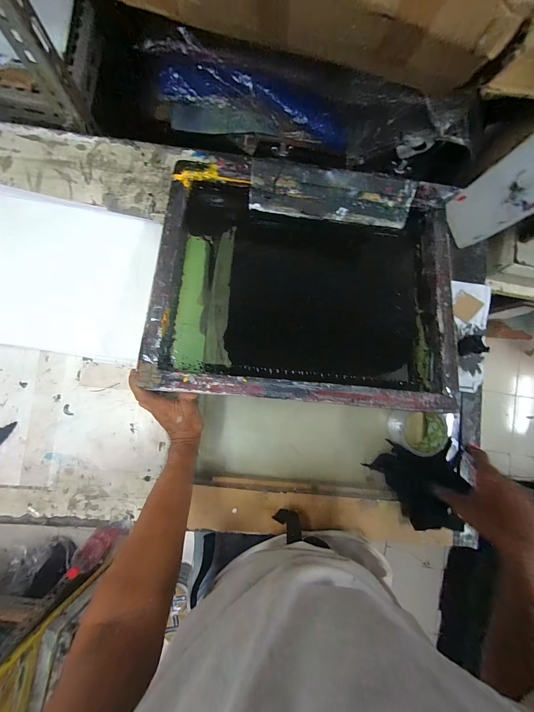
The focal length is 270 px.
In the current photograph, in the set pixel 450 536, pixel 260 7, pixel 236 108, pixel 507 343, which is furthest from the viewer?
pixel 507 343

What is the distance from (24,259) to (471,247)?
81.7 centimetres

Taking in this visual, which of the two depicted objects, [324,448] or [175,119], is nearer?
[324,448]

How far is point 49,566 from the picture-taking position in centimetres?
104.1

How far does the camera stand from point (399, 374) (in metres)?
0.472

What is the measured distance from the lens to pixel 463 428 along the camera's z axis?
53.3 cm

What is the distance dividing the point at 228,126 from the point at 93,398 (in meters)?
0.734

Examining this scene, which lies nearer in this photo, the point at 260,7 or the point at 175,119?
the point at 260,7

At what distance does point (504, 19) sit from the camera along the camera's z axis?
0.291 meters

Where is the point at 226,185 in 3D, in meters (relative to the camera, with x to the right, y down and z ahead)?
(-0.073, -0.307, 0.490)

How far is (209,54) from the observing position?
1.928 ft

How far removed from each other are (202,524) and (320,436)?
0.276 m

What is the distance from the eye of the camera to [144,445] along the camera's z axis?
497mm

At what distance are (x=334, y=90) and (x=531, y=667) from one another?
0.970 m

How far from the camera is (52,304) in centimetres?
48.0

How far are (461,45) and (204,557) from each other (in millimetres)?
856

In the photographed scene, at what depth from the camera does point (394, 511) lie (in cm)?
52.1

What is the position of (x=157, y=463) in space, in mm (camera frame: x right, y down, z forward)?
(-199, 194, 494)

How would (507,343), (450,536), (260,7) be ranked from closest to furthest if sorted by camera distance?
1. (260,7)
2. (450,536)
3. (507,343)

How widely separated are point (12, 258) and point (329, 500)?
0.695 meters

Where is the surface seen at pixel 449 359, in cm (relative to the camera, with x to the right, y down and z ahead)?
(30.0, 0.6, 44.7)

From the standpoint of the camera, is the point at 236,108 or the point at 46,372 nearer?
the point at 46,372

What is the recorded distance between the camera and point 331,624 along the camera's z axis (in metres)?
0.234
